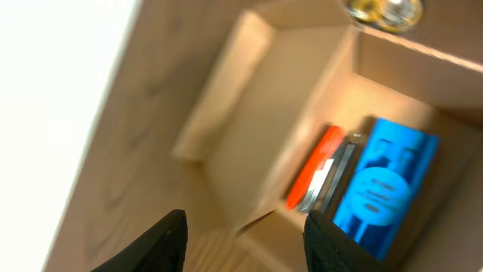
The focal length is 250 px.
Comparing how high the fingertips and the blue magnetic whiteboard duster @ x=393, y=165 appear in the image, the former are lower.
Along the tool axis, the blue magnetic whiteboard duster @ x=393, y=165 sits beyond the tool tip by 5.0 in.
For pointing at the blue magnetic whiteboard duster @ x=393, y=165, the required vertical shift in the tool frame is down.
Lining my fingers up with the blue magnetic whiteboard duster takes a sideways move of 5.7 in to the right.
